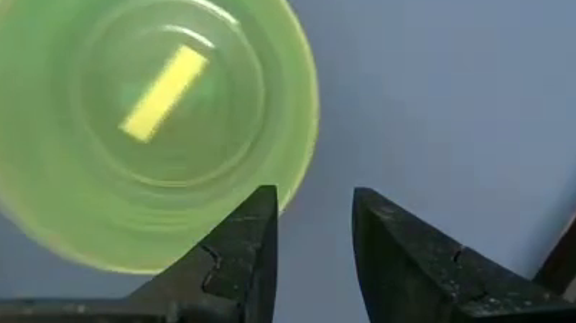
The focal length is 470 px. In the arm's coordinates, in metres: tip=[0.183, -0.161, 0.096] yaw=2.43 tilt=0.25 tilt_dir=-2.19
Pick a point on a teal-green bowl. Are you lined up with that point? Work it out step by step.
Teal-green bowl: pixel (138, 89)
Going straight down, the gripper lands at: (307, 166)
Gap right in the image ≈ -0.067 m
Gap up in the image ≈ 0.026 m
Image right, in the arm's axes = (cos(yaw), sin(yaw)) = (cos(2.43), sin(2.43)) = (-0.757, 0.653)
Image up, in the arm's axes = (-sin(yaw), cos(yaw)) = (-0.653, -0.757)
Move = gap right · image right + gap up · image up = -0.067 · (-0.757, 0.653) + 0.026 · (-0.653, -0.757) = (0.034, -0.063) m
New position = tip + move = (0.183, -0.161) + (0.034, -0.063) = (0.217, -0.224) m
Length of the move = √(0.034² + (-0.063)²) = 0.072 m
Lined up (within 0.02 m)? 0.072 ≥ 0.02, so no
